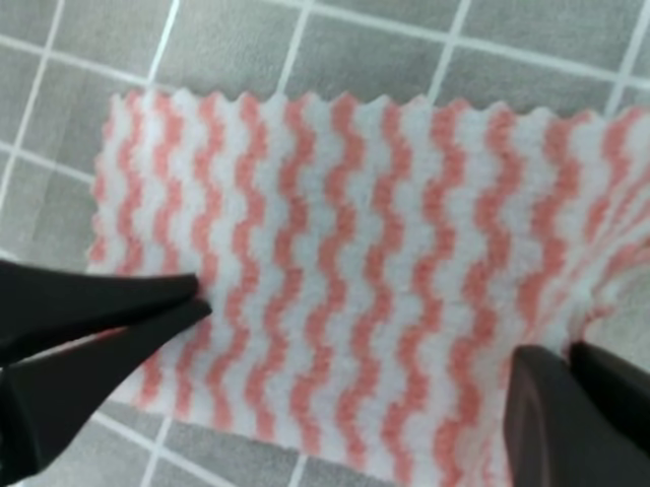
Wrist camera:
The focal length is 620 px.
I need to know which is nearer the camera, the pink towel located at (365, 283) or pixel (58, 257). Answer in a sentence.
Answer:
Comparing the pink towel located at (365, 283) with pixel (58, 257), the nearer to the camera is the pink towel located at (365, 283).
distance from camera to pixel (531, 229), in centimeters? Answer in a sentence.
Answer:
The distance from the camera to pixel (531, 229) is 15.4 cm.
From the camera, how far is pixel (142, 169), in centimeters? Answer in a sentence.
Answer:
Pixel (142, 169) sits 19.4 cm from the camera.
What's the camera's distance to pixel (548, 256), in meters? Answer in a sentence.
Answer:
Seen from the camera, pixel (548, 256) lies at a depth of 0.152 m.
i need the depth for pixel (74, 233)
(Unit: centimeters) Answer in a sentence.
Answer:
Pixel (74, 233) sits 22.8 cm from the camera.
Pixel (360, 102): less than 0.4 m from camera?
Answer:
yes
